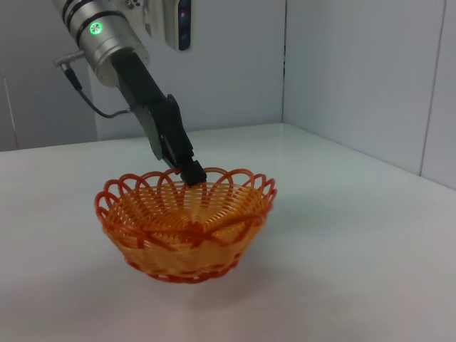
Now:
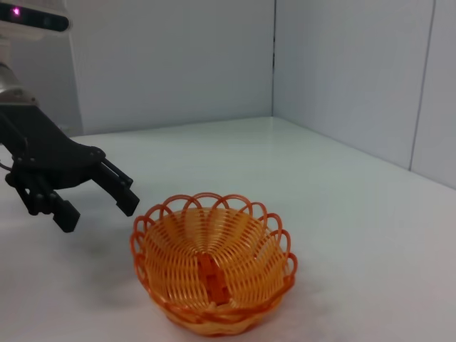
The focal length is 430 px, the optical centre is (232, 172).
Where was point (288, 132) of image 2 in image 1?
[298, 138]
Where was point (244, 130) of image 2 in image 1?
[254, 136]
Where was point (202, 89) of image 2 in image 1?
[213, 96]
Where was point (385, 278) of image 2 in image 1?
[397, 279]
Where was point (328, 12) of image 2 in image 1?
[337, 20]
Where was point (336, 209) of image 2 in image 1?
[347, 213]
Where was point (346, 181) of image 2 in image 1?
[357, 185]
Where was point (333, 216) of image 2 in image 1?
[344, 219]
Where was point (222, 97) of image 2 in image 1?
[232, 103]
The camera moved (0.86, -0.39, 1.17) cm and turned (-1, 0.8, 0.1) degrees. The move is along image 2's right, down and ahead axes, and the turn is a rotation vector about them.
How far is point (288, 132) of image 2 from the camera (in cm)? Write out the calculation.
Match in image 1: (298, 138)
Lens distortion: small
Corrected for the turn = (298, 138) rotated by (1, -0.8, -0.1) degrees = (292, 130)
Disparity in x = 292 - 288 = 4 px, too small to triangulate
Depth ≈ 82.7 cm
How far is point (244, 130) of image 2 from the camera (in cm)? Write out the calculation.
Match in image 1: (254, 136)
Lens distortion: small
Corrected for the turn = (254, 136) rotated by (1, -0.8, -0.1) degrees = (248, 128)
Disparity in x = 248 - 244 = 4 px, too small to triangulate
Depth ≈ 84.1 cm
